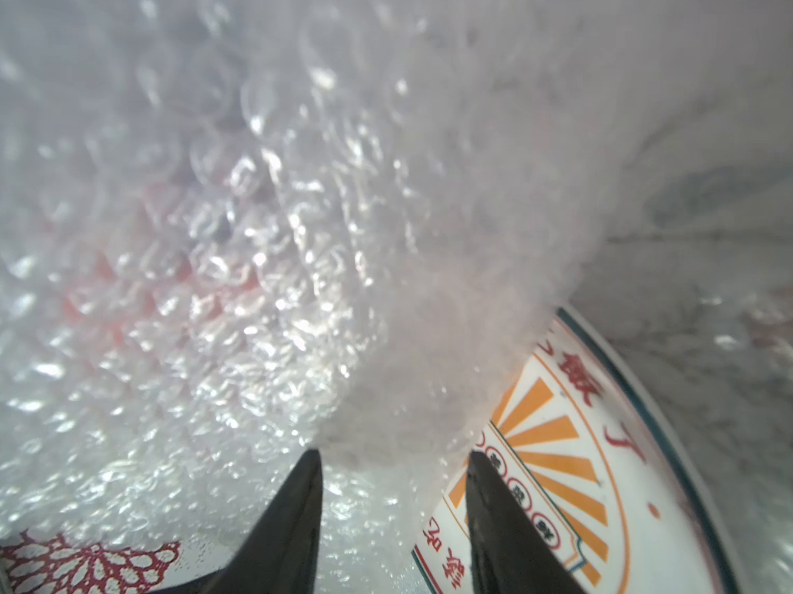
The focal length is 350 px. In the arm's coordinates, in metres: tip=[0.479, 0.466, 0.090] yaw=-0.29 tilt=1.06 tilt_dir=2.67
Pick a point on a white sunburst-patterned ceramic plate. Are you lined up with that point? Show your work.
White sunburst-patterned ceramic plate: pixel (578, 441)
Going straight down, the gripper lands at: (535, 405)
Gap right in the image ≈ 0.015 m
Gap up in the image ≈ -0.003 m
Image right, in the arm's axes = (cos(yaw), sin(yaw)) = (cos(-0.29), sin(-0.29)) = (0.958, -0.286)
Image up, in the arm's axes = (-sin(yaw), cos(yaw)) = (0.286, 0.958)
Move = gap right * image right + gap up * image up = 0.015 * (0.958, -0.286) + (-0.003) * (0.286, 0.958) = (0.014, -0.007) m
Target = tip + move = (0.479, 0.466) + (0.014, -0.007) = (0.493, 0.459) m
Length of the move = sqrt(0.014^2 + (-0.007)^2) = 0.016 m
Lined up (within 0.02 m)? 0.016 < 0.02, so yes
